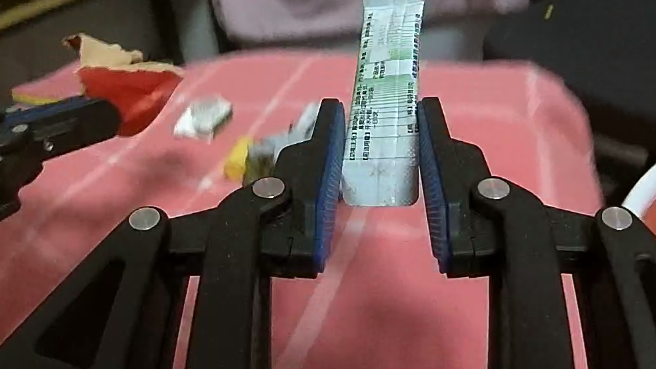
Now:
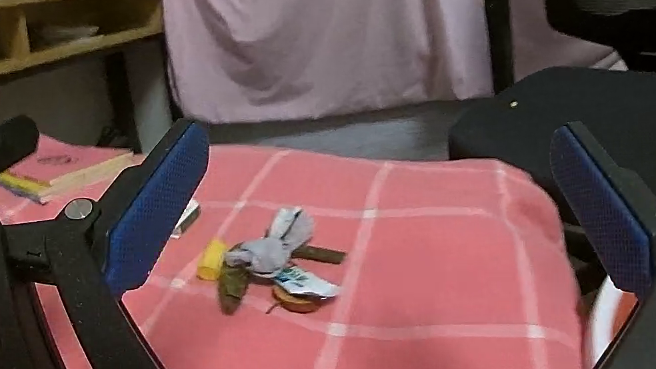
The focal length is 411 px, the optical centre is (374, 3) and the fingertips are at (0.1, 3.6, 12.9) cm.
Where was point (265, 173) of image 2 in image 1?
[295, 77]
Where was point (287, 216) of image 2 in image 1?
[311, 112]
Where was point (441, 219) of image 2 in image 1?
[467, 117]
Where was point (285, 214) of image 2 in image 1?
[309, 110]
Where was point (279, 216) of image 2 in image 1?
[304, 113]
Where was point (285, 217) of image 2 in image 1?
[309, 113]
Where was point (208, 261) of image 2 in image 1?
[234, 159]
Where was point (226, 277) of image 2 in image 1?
[250, 172]
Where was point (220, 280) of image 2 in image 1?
[244, 176]
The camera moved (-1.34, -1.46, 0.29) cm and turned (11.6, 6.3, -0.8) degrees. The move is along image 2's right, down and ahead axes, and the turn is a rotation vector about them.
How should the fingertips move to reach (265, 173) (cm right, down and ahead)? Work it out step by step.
Match in image 1: (295, 77)
Lens distortion: too large to triangulate
Depth by eye ≈ 33.8 cm
Right of the camera ≈ -9.8 cm
Down from the camera ≈ 15.3 cm
Offset = (right, down, depth) - fingertips = (-9.8, 15.3, 33.8) - (0.1, 3.6, 12.9) = (-9.9, 11.7, 20.9) cm
Between the fingers? no
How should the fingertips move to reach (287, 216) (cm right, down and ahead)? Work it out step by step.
Match in image 1: (311, 112)
Lens distortion: too large to triangulate
Depth by eye ≈ 23.4 cm
Right of the camera ≈ -5.6 cm
Down from the camera ≈ 13.6 cm
Offset = (right, down, depth) - fingertips = (-5.6, 13.6, 23.4) - (0.1, 3.6, 12.9) = (-5.7, 10.0, 10.5) cm
Between the fingers? no
